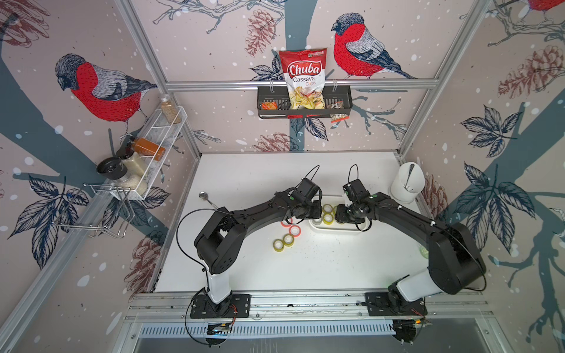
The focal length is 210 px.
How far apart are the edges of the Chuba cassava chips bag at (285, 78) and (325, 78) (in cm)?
15.9
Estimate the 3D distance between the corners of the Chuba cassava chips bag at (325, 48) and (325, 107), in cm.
21.7
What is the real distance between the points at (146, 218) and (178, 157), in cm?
36.9
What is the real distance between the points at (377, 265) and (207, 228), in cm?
67.0
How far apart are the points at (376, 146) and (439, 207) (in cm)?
44.6
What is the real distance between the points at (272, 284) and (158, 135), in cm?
73.7
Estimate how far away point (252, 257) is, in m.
0.860
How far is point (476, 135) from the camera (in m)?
0.770
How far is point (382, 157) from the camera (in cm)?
121.0
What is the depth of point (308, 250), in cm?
87.3
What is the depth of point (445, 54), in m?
0.872
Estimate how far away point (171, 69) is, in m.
0.904
